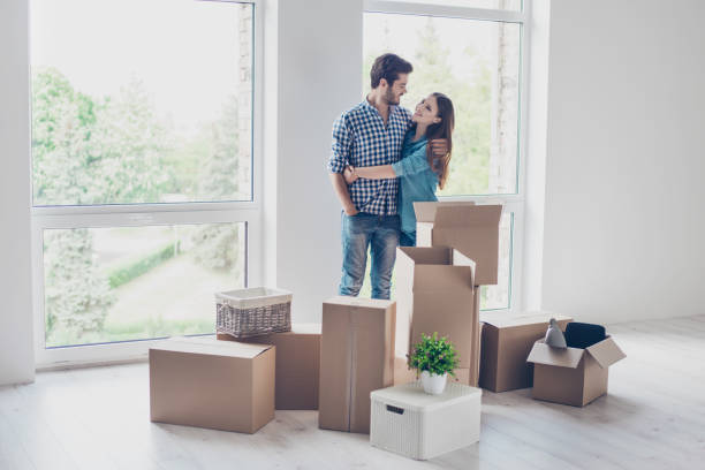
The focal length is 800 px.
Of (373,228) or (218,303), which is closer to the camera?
(218,303)

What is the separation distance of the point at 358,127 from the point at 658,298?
257 cm

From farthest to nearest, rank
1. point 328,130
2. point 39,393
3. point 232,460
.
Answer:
point 328,130 → point 39,393 → point 232,460

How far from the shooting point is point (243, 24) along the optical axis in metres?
4.20

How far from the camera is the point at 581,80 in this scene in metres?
4.82

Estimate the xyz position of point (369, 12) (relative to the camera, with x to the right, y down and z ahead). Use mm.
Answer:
(92, -1234, 4445)

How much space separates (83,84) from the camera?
12.7ft

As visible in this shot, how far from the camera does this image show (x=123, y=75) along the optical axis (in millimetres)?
3967

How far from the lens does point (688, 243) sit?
17.3 ft

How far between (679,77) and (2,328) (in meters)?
4.20

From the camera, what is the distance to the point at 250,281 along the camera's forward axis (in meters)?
4.33

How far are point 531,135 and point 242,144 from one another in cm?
179

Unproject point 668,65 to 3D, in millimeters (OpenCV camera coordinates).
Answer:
(1993, -1071, 5062)

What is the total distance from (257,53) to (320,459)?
2247mm

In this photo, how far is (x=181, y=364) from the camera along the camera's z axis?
3.12 m

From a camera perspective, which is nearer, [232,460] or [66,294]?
[232,460]

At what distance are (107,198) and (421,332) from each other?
5.77 feet

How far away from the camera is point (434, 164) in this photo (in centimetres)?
377

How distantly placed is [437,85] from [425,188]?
3.58 ft

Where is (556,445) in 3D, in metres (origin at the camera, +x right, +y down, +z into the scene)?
(0.77, 0.79, 3.03)

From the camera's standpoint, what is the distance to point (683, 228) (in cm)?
525

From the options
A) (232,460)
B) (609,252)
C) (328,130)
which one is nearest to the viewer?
(232,460)

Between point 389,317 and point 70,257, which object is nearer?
point 389,317
